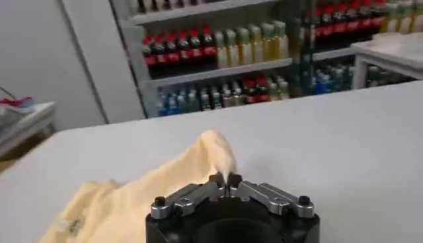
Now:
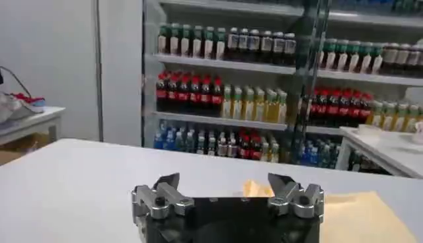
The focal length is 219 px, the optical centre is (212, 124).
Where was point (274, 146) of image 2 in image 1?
[282, 85]
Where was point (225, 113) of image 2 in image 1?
[223, 62]
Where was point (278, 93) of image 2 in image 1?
[275, 25]
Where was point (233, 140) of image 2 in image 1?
[238, 90]
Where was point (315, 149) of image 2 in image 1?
[326, 77]
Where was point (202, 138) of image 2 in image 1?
[205, 96]
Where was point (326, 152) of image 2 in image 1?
[339, 77]
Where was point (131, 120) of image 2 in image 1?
[130, 97]
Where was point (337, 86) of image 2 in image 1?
[340, 0]
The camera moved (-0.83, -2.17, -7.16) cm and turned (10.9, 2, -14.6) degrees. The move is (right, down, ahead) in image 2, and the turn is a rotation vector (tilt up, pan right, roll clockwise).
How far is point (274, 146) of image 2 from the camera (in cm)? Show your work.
In image 1: (282, 85)
Lens distortion: small
Without the rotation = (282, 85) rotated by (-10.9, -2, 14.6) degrees = (275, 144)
Disparity in y = 144 - 146 = -2 px, too small to triangulate
Estimated depth ≈ 145.9 cm
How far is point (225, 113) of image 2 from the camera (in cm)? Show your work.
In image 1: (223, 62)
Lens distortion: small
Without the rotation = (223, 62) rotated by (-10.9, -2, 14.6) degrees = (225, 108)
Disparity in y = 108 - 113 = -5 px, too small to triangulate
Estimated depth ≈ 141.1 cm
